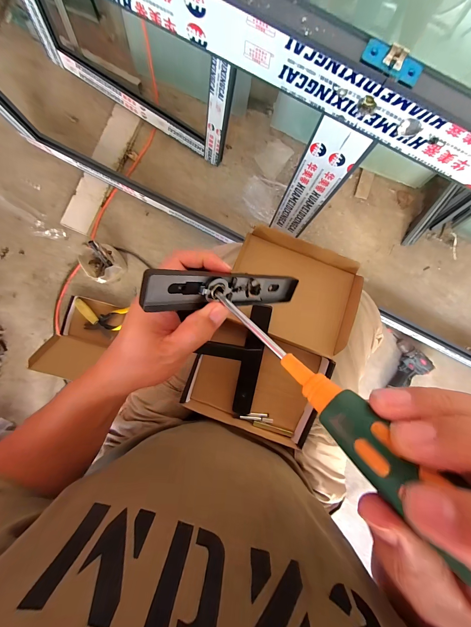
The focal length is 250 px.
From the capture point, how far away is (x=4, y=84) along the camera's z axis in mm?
916

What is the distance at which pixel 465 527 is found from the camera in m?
0.08

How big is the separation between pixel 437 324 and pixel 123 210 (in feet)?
4.14

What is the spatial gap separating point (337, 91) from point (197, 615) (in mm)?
483

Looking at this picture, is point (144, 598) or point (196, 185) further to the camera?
point (196, 185)

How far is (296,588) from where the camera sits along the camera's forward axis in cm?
22.1

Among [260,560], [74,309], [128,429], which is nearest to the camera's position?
[260,560]

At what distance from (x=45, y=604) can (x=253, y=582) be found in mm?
155

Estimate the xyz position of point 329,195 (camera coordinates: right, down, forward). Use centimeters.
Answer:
(16.0, -20.0, 42.6)

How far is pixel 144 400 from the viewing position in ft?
1.42

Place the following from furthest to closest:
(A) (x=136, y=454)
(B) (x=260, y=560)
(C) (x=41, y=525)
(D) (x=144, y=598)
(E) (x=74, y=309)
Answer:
1. (E) (x=74, y=309)
2. (A) (x=136, y=454)
3. (B) (x=260, y=560)
4. (C) (x=41, y=525)
5. (D) (x=144, y=598)

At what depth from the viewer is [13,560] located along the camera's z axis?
7.04 inches

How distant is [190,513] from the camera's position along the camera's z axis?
9.90 inches

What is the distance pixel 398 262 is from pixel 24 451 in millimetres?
1153

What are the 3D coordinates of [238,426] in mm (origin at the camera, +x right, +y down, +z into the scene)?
(5, 178, 395)

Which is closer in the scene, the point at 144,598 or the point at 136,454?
the point at 144,598

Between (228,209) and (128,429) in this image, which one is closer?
(128,429)

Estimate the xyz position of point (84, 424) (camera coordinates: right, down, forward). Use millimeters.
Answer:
(-160, 118, 267)

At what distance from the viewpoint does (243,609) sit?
0.20 m

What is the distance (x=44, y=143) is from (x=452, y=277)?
4.985 ft

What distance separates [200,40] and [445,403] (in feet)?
1.35

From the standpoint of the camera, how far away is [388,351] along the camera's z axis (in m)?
0.93

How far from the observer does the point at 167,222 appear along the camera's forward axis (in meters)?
0.93
